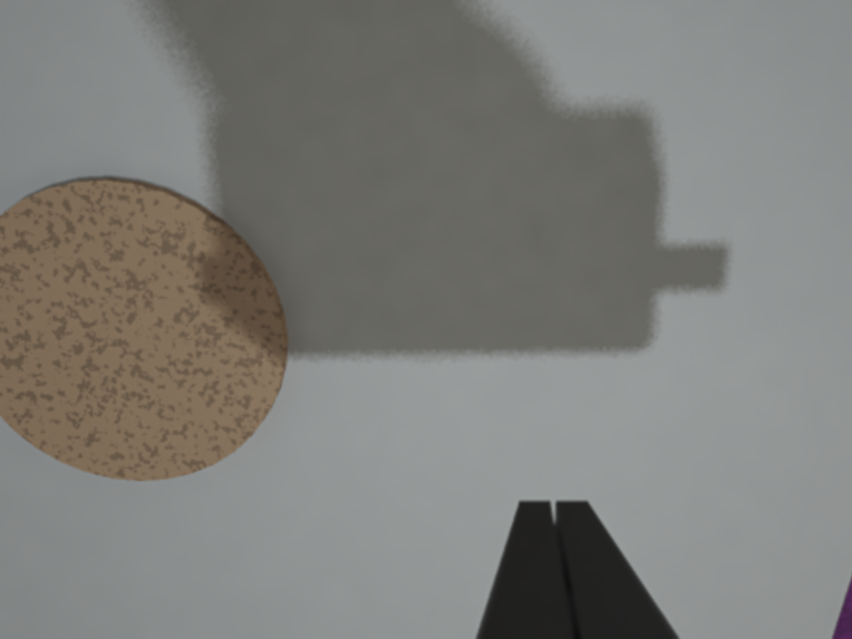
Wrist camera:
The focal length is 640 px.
- forward TCP travel left to the coaster @ (132, 330): 2.8 inches
- fingertips → pixel (33, 399): 6.4 inches
- finger alignment to the coaster @ (132, 330): 4.5 inches left, 0.5 inches up
- pixel (789, 99) vertical displacement from fingertip boresight, wrist camera: 3.1 inches up
